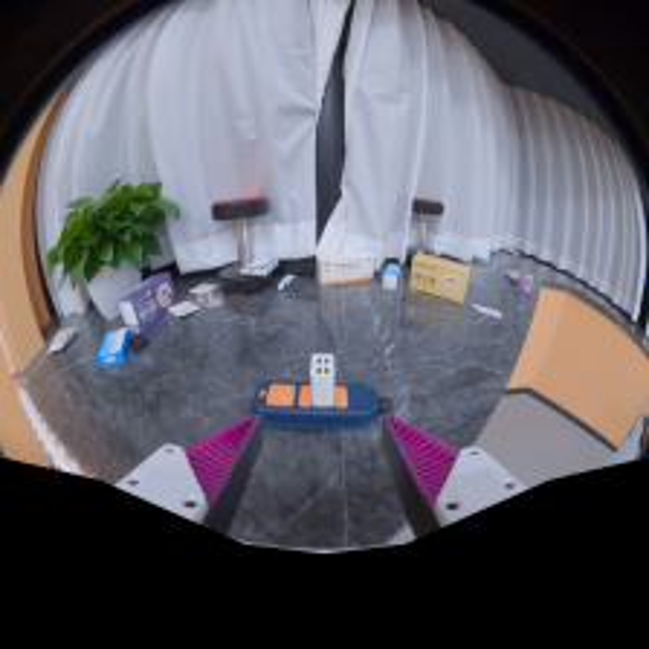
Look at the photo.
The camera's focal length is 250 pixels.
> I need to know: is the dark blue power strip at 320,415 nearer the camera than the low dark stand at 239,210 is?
Yes
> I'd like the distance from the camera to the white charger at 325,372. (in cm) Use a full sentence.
Seen from the camera, the white charger at 325,372 lies at a depth of 30.0 cm.
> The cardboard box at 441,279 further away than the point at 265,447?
Yes
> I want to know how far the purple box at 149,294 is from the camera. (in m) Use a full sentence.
Seen from the camera, the purple box at 149,294 lies at a depth of 0.526 m.
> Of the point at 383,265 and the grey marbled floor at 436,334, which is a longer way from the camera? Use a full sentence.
Of the point at 383,265 and the grey marbled floor at 436,334, the camera is farther from the point at 383,265.
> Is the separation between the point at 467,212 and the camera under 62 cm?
No
